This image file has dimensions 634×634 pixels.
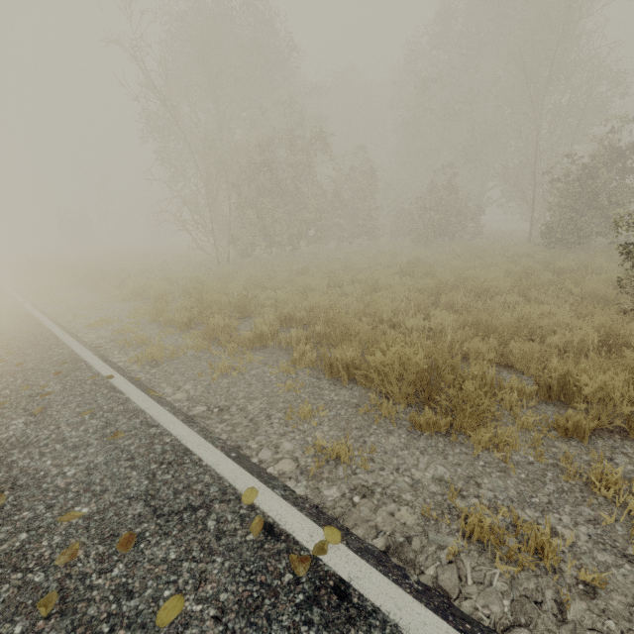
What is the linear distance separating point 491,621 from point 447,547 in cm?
42

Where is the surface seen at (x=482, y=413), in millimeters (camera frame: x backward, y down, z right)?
(-3104, 946, 1624)

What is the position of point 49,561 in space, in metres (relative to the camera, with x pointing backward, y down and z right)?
(-1.91, 1.47, -1.61)

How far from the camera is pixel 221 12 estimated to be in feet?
53.2

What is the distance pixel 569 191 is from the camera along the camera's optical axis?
40.9 ft

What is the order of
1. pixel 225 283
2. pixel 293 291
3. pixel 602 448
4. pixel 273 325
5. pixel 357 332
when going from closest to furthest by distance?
pixel 602 448 < pixel 357 332 < pixel 273 325 < pixel 293 291 < pixel 225 283

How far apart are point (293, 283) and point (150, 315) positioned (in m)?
4.10

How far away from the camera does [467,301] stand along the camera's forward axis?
266 inches

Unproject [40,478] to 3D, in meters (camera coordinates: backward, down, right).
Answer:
(-2.56, 1.31, -2.24)

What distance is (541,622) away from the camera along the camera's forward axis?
165cm

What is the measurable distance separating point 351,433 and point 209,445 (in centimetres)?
138

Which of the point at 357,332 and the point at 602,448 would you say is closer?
the point at 602,448

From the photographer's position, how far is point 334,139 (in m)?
34.8

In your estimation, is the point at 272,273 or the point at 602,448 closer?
the point at 602,448

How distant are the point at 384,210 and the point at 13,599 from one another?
29.3 m

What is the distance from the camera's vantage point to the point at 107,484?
248 cm

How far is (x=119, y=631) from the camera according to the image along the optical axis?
1556 mm

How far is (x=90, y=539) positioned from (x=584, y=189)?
18300 mm

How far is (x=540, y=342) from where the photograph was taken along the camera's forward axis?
5.47 m

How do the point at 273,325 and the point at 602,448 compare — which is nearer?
the point at 602,448

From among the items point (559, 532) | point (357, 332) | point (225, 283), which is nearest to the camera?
point (559, 532)
